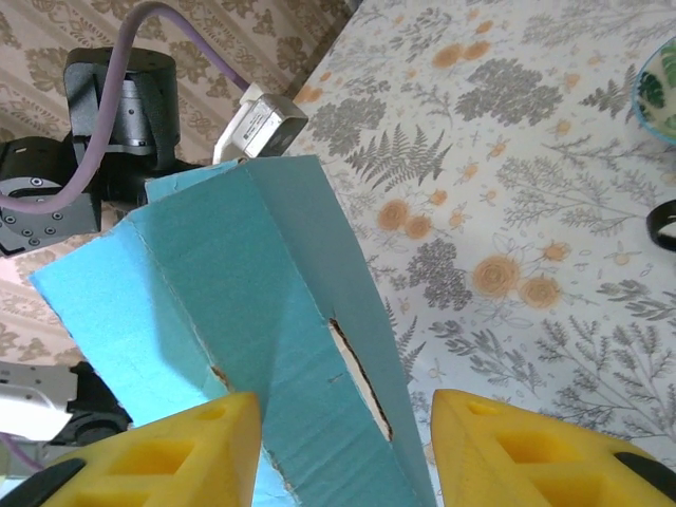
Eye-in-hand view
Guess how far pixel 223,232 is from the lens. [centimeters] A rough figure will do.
I'd say 9 cm.
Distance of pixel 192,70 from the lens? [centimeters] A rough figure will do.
Estimated at 70 cm.
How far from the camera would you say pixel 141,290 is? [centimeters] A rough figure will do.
It's roughly 9 cm from the lens.
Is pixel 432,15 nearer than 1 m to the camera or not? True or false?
true
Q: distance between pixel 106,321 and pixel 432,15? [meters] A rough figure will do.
About 0.66 m, straight-line.
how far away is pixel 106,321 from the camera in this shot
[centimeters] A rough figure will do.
Close to 9 cm.
